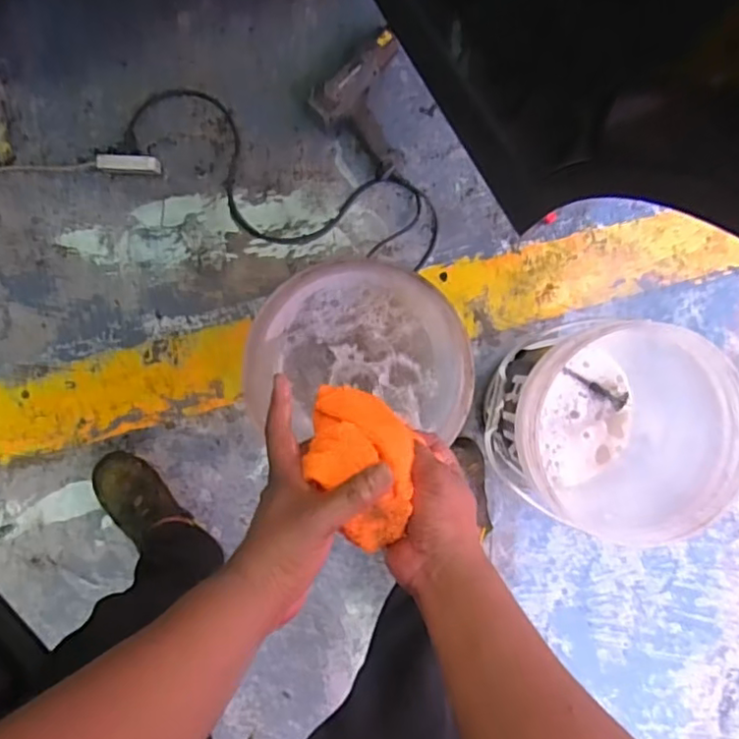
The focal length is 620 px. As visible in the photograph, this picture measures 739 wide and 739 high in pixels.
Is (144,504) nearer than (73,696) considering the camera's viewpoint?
No

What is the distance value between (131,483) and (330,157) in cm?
68.9

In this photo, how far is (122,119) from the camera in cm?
112.5

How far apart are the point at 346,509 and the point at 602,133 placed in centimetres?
61.8

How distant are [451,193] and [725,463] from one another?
0.641 m

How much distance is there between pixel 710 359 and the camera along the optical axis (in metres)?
0.842

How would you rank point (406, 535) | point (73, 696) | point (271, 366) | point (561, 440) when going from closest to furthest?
point (73, 696), point (406, 535), point (271, 366), point (561, 440)

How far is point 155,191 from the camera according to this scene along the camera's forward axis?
1.126 meters

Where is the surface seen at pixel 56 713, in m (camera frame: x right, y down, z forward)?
(-0.151, 0.166, 0.298)

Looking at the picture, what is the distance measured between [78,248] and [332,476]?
90.1cm

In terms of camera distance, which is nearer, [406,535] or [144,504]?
[406,535]

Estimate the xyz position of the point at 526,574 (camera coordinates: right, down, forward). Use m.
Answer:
(0.302, 0.394, 1.191)

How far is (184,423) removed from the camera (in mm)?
1153

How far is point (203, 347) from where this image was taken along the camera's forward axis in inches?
45.39

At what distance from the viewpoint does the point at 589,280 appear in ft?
3.851

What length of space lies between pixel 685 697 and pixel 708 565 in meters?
0.267

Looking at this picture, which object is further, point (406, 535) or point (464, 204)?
point (464, 204)

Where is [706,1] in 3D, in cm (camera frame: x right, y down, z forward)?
(33.5, -36.6, 61.6)

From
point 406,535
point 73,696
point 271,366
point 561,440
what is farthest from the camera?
point 561,440

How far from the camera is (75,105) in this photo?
43.91 inches

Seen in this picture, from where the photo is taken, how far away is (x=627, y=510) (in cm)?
114.2

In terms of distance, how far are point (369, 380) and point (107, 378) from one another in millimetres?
620

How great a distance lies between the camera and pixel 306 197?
3.748 ft
